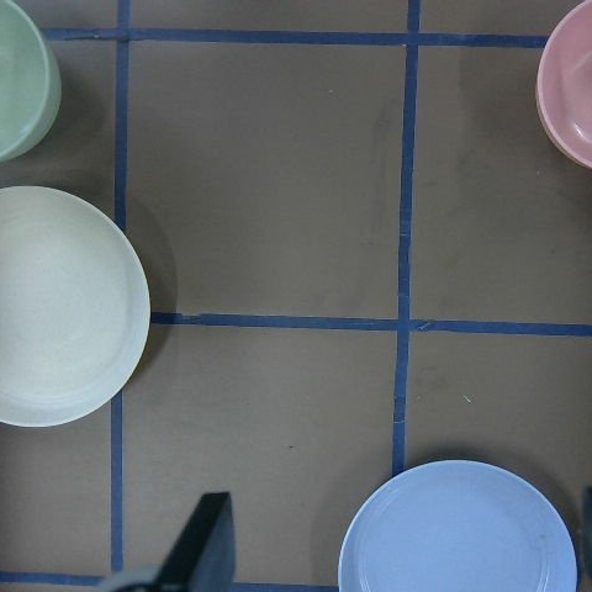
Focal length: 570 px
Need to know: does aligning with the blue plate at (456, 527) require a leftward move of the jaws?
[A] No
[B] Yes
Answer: A
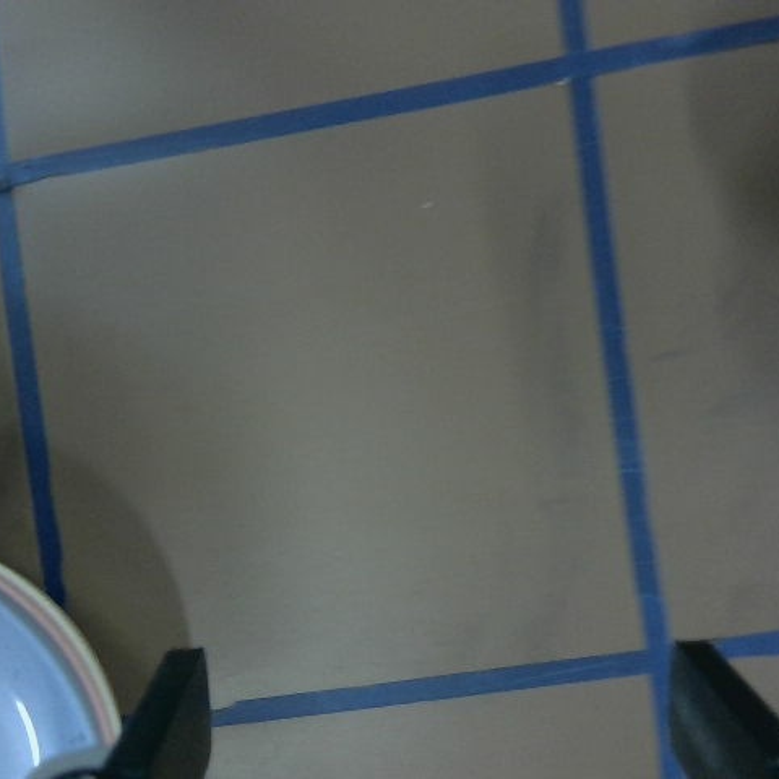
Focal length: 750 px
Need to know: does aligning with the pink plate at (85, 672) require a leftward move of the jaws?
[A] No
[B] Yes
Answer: B
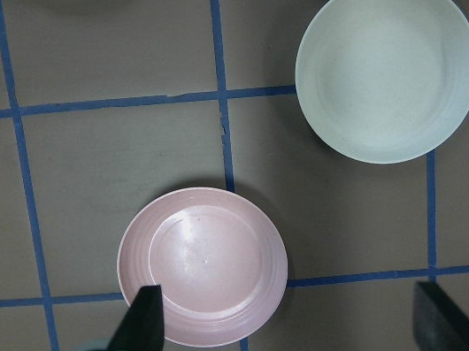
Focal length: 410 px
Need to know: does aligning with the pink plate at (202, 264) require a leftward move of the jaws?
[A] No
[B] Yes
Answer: B
